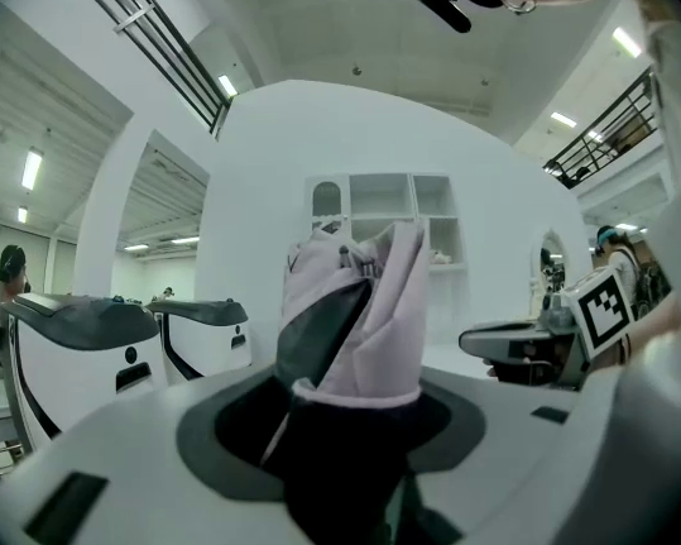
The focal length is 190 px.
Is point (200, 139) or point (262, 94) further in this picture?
point (262, 94)

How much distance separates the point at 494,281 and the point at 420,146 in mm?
1229

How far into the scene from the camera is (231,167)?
1.56 m

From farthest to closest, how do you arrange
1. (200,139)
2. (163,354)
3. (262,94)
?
(262,94) → (200,139) → (163,354)

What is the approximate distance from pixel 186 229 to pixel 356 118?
11.350ft

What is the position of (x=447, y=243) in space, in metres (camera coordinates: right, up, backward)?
(0.707, 0.187, -1.163)

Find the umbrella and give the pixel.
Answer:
(358, 309)

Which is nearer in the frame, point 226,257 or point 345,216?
point 345,216

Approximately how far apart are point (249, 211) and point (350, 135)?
1.11 metres

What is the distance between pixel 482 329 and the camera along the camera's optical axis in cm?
20.5

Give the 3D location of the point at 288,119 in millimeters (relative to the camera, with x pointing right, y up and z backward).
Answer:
(-510, 1561, -1571)

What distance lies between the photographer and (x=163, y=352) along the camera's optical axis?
0.70 meters

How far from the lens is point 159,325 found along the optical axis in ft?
2.36

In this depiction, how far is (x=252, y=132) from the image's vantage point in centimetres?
160.2

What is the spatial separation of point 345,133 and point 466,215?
4.042ft

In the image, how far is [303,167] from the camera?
4.785 ft

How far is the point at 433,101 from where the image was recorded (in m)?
3.37

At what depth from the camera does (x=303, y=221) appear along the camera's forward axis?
113.2cm
